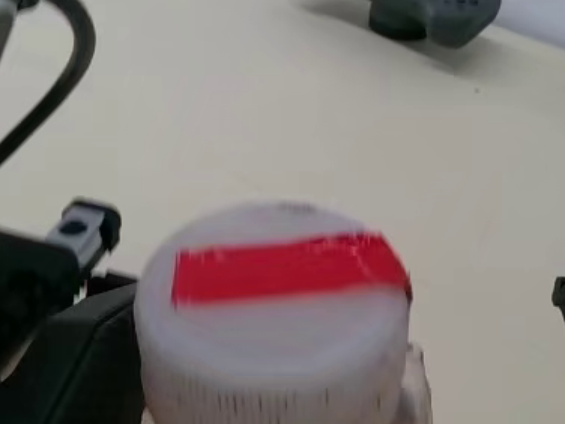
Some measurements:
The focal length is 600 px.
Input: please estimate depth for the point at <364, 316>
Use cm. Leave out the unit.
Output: 8.0
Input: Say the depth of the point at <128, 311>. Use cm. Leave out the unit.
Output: 8.6
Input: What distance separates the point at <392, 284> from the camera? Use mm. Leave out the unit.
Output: 86
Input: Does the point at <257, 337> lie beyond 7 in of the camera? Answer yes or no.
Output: no
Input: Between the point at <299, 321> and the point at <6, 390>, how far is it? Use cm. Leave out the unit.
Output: 3.6
